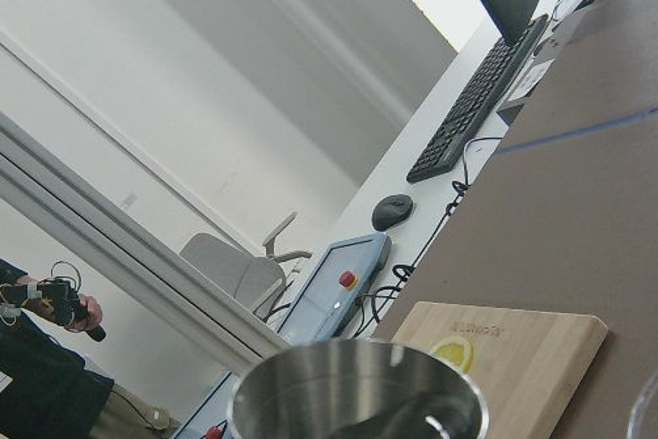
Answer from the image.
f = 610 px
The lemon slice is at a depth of 21.3 inches.
